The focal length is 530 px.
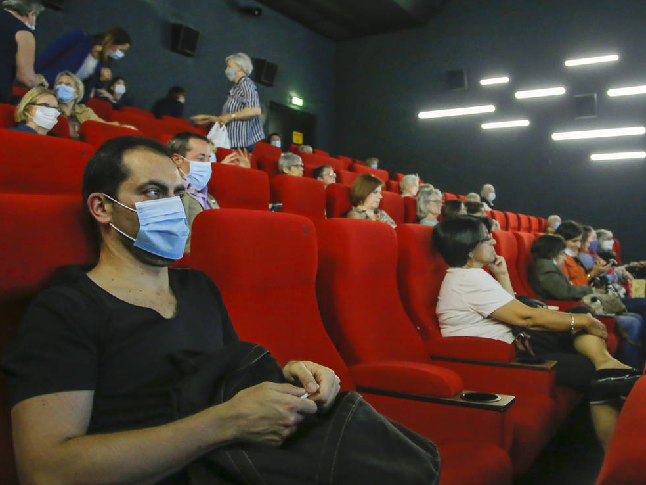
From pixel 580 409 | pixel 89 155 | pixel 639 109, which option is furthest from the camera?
pixel 639 109

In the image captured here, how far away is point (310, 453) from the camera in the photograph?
33.6 inches

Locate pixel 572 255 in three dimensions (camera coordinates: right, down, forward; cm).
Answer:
(195, 10, 421)

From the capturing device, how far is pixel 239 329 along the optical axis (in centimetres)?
136

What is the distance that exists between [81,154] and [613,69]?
28.0 ft

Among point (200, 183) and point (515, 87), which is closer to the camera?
point (200, 183)

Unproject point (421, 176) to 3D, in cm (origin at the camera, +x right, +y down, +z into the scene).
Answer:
(176, -118, 960)

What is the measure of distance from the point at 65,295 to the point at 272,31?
838 centimetres

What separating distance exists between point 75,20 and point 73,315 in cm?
579

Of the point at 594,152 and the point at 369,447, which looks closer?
the point at 369,447

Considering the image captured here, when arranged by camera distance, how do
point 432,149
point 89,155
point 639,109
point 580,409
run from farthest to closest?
point 432,149 → point 639,109 → point 580,409 → point 89,155

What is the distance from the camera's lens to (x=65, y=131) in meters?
3.14

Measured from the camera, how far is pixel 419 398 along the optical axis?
1.50 metres

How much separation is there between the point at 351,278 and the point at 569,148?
7.85 m

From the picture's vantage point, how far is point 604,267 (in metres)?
4.16

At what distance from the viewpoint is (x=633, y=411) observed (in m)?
0.65

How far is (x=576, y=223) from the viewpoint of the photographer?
412 cm

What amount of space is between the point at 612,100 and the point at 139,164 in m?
8.79

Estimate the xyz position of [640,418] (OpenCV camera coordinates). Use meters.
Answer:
(0.36, 0.20, 0.62)

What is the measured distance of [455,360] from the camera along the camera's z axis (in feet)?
6.48

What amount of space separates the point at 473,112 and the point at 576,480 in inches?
321

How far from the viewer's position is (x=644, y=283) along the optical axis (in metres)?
4.55

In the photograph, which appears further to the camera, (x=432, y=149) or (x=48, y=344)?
(x=432, y=149)
